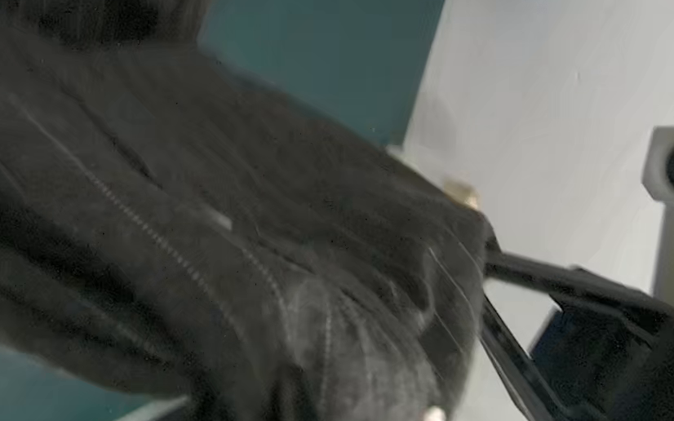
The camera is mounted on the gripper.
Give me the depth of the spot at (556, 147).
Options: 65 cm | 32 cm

65 cm

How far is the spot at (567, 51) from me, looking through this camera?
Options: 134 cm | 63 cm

63 cm

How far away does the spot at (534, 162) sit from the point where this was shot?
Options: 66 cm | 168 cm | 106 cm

66 cm

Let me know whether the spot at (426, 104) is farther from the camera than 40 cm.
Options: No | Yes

Yes

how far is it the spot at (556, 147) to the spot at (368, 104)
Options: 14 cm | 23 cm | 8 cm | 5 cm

23 cm

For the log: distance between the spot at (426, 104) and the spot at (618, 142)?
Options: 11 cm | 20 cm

20 cm

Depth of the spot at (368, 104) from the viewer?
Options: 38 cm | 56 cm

56 cm

